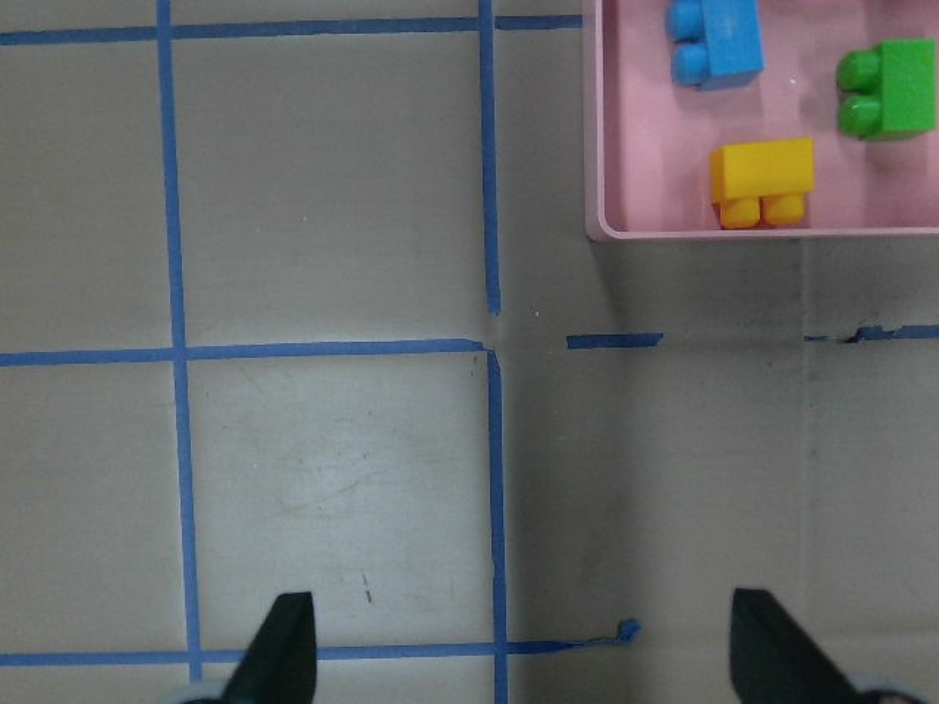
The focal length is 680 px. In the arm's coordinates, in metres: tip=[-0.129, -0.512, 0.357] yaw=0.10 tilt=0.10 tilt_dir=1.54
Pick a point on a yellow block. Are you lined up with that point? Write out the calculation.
Yellow block: at (760, 179)
Where the gripper would land: (488, 423)
Gap right in the picture ≈ 0.192 m
Gap up in the picture ≈ 0.173 m
Picture right, in the arm's axes = (cos(yaw), sin(yaw)) = (cos(0.10), sin(0.10)) = (0.995, 0.100)
Picture up, in the arm's axes = (-sin(yaw), cos(yaw)) = (-0.100, 0.995)
Move = gap right · picture right + gap up · picture up = 0.192 · (0.995, 0.100) + 0.173 · (-0.100, 0.995) = (0.174, 0.191) m
Target = tip + move = (-0.129, -0.512) + (0.174, 0.191) = (0.045, -0.321) m
Length of the move = √(0.174² + 0.191²) = 0.258 m
Lined up (within 0.02 m)? 0.258 ≥ 0.02, so no
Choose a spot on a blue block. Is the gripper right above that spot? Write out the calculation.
Blue block: at (719, 55)
Where the gripper would land: (488, 423)
Gap right in the picture ≈ 0.164 m
Gap up in the picture ≈ 0.259 m
Picture right, in the arm's axes = (cos(yaw), sin(yaw)) = (cos(0.10), sin(0.10)) = (0.995, 0.100)
Picture up, in the arm's axes = (-sin(yaw), cos(yaw)) = (-0.100, 0.995)
Move = gap right · picture right + gap up · picture up = 0.164 · (0.995, 0.100) + 0.259 · (-0.100, 0.995) = (0.137, 0.274) m
Target = tip + move = (-0.129, -0.512) + (0.137, 0.274) = (0.008, -0.238) m
Length of the move = √(0.137² + 0.274²) = 0.306 m
Lined up (within 0.02 m)? 0.306 ≥ 0.02, so no
